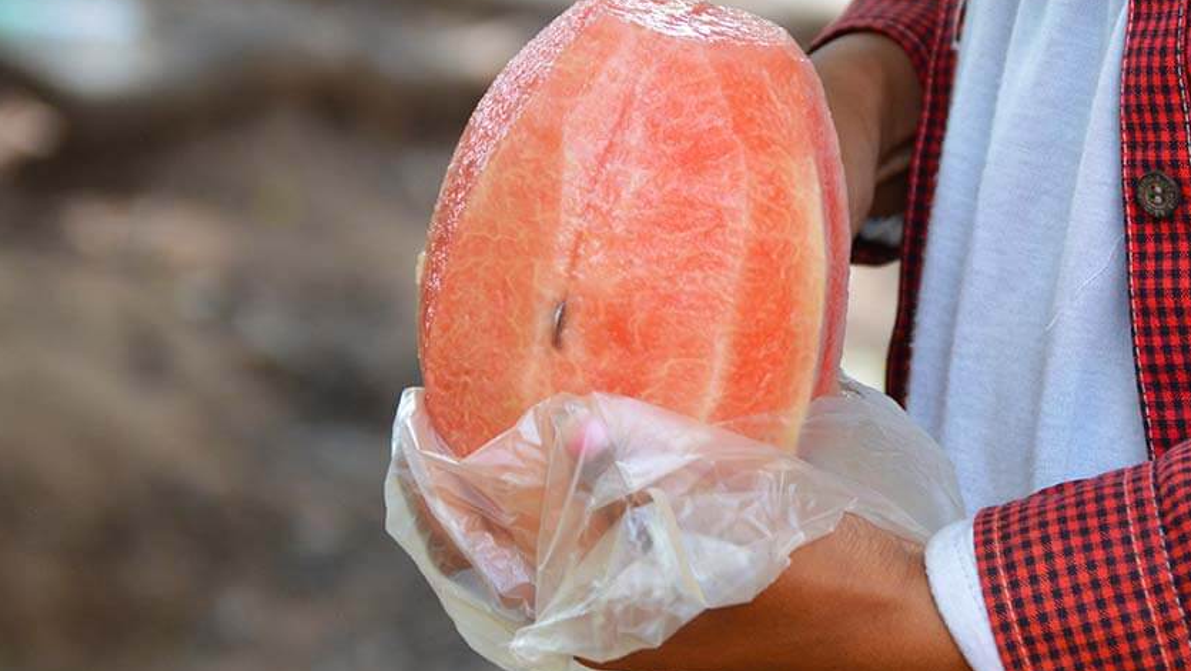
<question>Please estimate how far the spot at x=645, y=159 lies from the watermelon at x=641, y=229. [inches]</question>
<answer>0.8 inches.</answer>
<question>Please estimate how far the spot at x=1184, y=564 lies from the spot at x=549, y=237. [inches]</question>
<answer>8.0 inches.</answer>
<question>How far does the watermelon lie from the point of view of this shot, in inches?</question>
<answer>35.2 inches.</answer>
<question>What is the distance between the camera and the spot at x=549, y=237, in inches?</question>
<answer>35.1 inches.</answer>
<question>Are the camera and the spot at x=1184, y=564 more than 10 inches apart? Return a boolean.</question>
<answer>True</answer>
<question>Where along the depth axis is the spot at x=645, y=159, counting from the camera, in inches?</question>
<answer>35.4 inches.</answer>
